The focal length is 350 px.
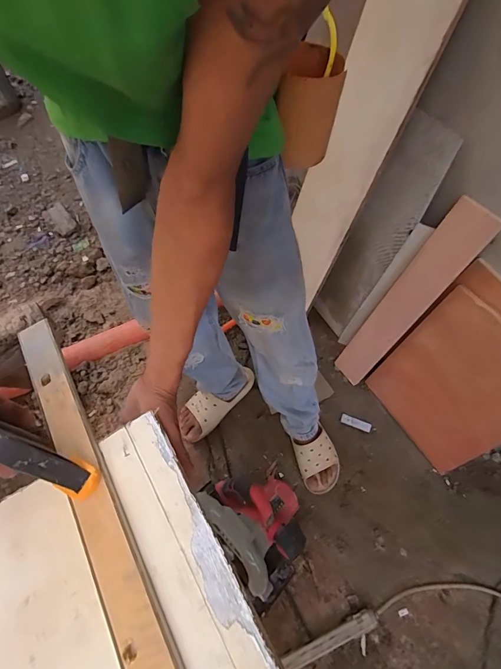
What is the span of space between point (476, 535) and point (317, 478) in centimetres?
37.2

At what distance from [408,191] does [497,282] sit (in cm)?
27.0

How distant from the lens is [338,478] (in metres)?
0.925

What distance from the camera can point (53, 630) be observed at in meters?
0.309

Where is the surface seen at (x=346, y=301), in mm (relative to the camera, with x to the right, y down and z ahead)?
(286, -99, 1051)

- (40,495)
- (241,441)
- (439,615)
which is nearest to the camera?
(40,495)

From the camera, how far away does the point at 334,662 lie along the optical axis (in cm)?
75.2

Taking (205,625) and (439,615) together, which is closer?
(205,625)

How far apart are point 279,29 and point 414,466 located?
3.163 ft

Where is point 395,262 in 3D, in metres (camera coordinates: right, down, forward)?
(0.361, -0.180, 0.884)

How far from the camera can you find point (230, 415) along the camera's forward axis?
3.440ft

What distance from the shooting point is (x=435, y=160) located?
72.4 cm

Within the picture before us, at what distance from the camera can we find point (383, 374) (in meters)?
0.971

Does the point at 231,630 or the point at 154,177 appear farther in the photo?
the point at 154,177

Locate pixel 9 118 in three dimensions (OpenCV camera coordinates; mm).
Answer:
(-1386, -1243, 2039)

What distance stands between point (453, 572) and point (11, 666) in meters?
0.855

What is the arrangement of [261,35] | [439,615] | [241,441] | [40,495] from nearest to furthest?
1. [261,35]
2. [40,495]
3. [439,615]
4. [241,441]

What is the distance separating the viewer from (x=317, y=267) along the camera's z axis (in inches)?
38.68

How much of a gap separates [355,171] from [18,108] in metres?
2.236

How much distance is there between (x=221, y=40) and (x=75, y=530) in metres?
0.408

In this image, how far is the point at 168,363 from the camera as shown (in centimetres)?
41.0

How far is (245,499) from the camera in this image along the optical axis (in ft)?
2.641
